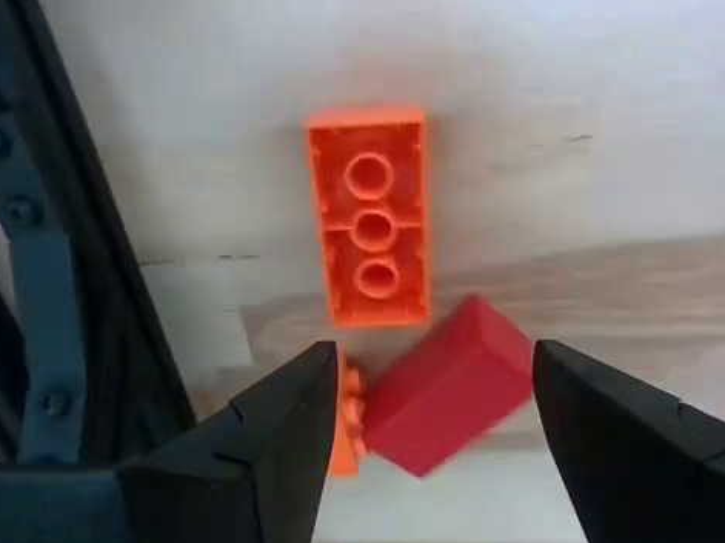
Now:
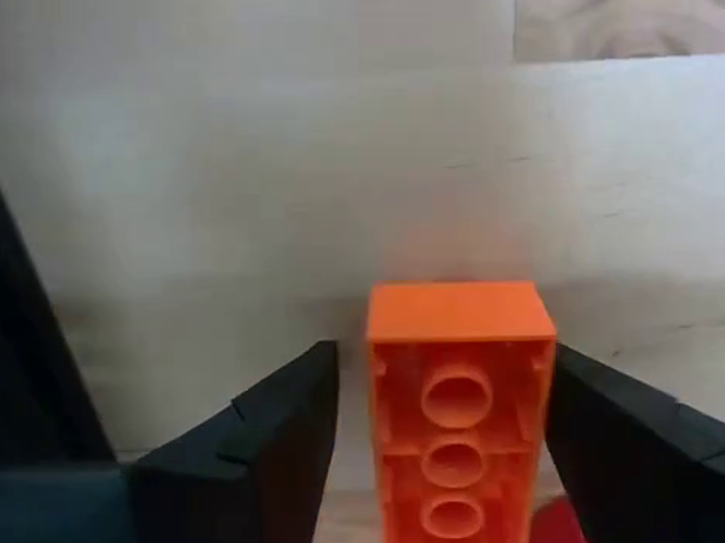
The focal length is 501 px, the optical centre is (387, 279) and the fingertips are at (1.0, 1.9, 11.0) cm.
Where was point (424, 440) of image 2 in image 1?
[351, 216]
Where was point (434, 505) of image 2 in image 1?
[363, 267]
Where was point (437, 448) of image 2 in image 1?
[360, 217]
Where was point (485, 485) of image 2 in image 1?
[398, 253]
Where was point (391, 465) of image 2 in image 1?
[332, 241]
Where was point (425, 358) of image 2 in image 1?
[345, 142]
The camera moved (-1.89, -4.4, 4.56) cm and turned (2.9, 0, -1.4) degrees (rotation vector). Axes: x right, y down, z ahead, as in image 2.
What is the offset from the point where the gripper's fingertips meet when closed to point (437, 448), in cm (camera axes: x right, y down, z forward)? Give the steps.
In image 1: (360, 217)
Lens distortion: small
With the camera's turn undone = (360, 217) rotated by (-2.9, 0, 1.4) degrees = (361, 242)
Disparity in y = 242 - 448 = -206 px
Pixels from centre = 242 - 279 = -37 px
Depth = (focal length · move down - pixels from centre · move ahead) / disparity = (501 · (-4.4) - (-37) · 4.56) / (-206) = (-2204.4 - (-168.72)) / (-206) = -2035.68 / (-206) = 9.9 cm
Right of the camera = (x - centre x) · depth / focal length = (437 - 387) · 9.9 / 501 = 1.0 cm
Down from the camera = (y - centre y) · depth / focal length = (448 - 279) · 9.9 / 501 = 3.3 cm
From the fingertips = (right, down, depth) - fingertips = (1.0, 3.3, 9.9) - (1.0, 1.9, 11.0) = (0.0, 1.4, -1.1) cm
Would closing now pinch that exact spot? yes
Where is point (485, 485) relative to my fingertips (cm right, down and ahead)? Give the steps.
In image 1: (398, 253)
Lens distortion: small
With the camera's turn undone = (398, 253) rotated by (-2.9, 0, 1.4) degrees = (398, 279)
Disparity in y = 279 - 485 = -206 px
Pixels from centre = 279 - 279 = 0 px
Depth = (focal length · move down - pixels from centre · move ahead) / disparity = (501 · (-4.4) - 0 · 4.56) / (-206) = (-2204.4 - 0) / (-206) = -2204.4 / (-206) = 10.7 cm
Right of the camera = (x - centre x) · depth / focal length = (485 - 387) · 10.7 / 501 = 2.1 cm
Down from the camera = (y - centre y) · depth / focal length = (485 - 279) · 10.7 / 501 = 4.4 cm
From the fingertips = (right, down, depth) - fingertips = (2.1, 4.4, 10.7) - (1.0, 1.9, 11.0) = (1.1, 2.5, -0.3) cm
Would closing now pinch that exact spot? no
